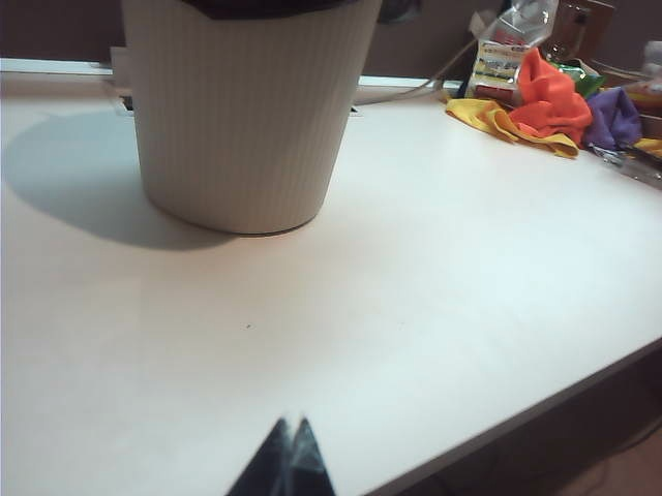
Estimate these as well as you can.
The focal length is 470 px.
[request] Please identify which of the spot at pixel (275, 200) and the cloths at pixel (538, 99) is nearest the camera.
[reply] The spot at pixel (275, 200) is nearer the lens.
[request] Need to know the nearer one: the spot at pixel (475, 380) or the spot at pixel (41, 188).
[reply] That would be the spot at pixel (475, 380).
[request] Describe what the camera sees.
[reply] A pale tabletop fills most of the view, with a large ribbed beige container standing towards the upper left. Bright cloths and assorted packages are heaped at the upper right. A dark pointed gripper tip shows at the bottom edge.
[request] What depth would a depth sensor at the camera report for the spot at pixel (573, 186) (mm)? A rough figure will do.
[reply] I'd say 734 mm.
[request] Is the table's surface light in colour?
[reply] Yes, the tabletop is white or off-white.
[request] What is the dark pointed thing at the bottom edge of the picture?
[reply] The tip of the gripper
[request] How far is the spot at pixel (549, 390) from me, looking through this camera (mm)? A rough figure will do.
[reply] The depth is 360 mm.
